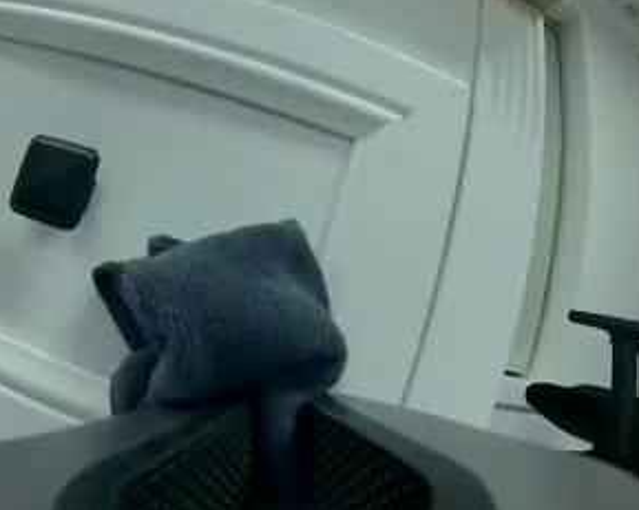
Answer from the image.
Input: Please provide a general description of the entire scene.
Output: A gripper with dark, textured jaws holds a folded, dark blue-grey cloth in front of a white panelled surface. A small black square object is on the panel to the left. At the right edge, part of a black object is visible near a pale wall.
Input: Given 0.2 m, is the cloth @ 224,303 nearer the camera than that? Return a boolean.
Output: true
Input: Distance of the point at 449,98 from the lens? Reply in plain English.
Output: Looks like 0.137 m.
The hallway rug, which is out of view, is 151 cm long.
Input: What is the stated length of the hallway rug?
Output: 151 cm
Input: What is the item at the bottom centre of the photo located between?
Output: The two gripper jaws
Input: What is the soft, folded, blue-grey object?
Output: It is a piece of cloth.
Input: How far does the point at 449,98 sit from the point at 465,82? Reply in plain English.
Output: roughly 0.017 m
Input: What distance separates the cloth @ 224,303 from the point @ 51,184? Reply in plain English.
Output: It comes to 0.072 m.
